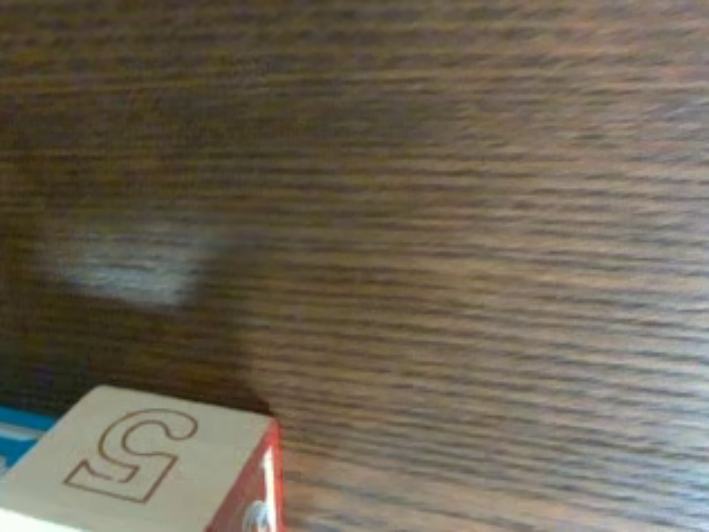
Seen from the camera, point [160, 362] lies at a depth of 4 inches.
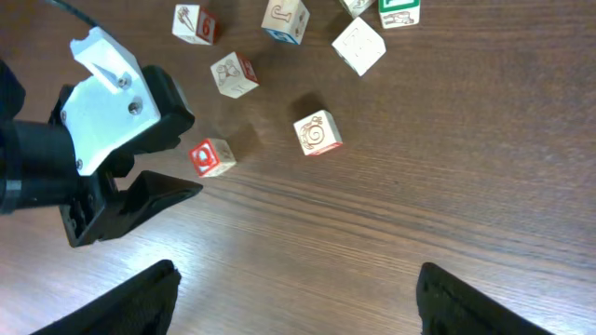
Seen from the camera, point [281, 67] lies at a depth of 12 inches.
